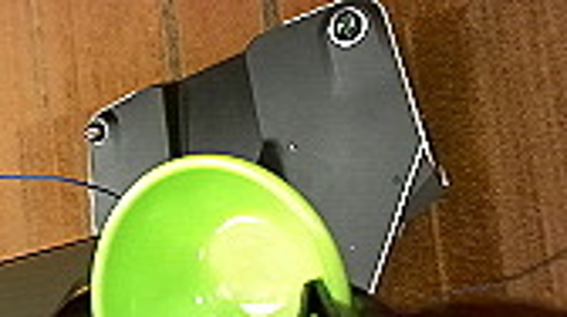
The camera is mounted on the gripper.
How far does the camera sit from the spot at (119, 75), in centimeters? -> 98.7 cm.
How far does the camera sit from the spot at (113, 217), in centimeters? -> 15.5 cm.
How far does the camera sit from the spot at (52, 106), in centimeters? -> 111.7 cm.
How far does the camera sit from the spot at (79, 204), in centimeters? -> 106.4 cm.
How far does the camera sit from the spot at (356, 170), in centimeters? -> 43.3 cm.
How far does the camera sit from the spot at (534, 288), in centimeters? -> 59.6 cm.
